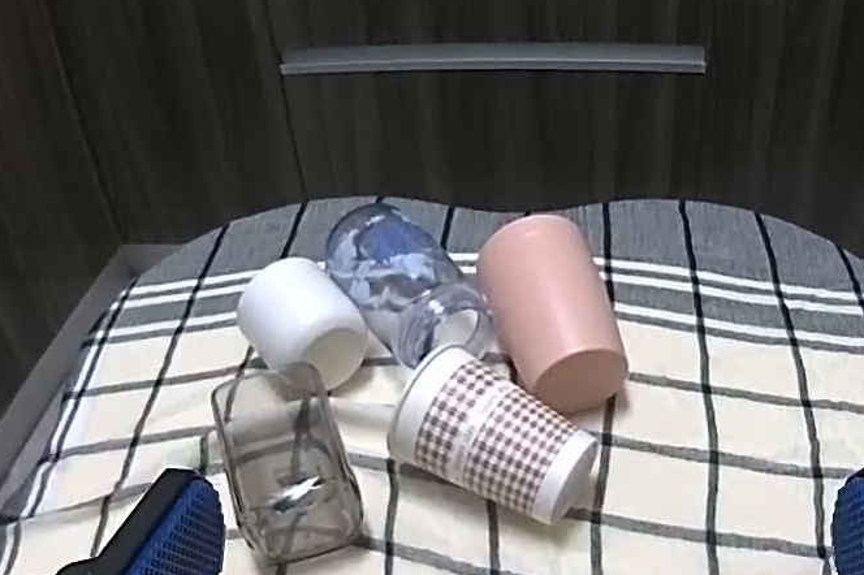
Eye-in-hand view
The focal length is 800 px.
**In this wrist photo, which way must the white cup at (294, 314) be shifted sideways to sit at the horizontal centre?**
right

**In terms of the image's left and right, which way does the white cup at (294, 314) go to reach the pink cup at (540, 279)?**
right

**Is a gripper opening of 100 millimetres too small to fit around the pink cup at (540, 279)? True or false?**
false

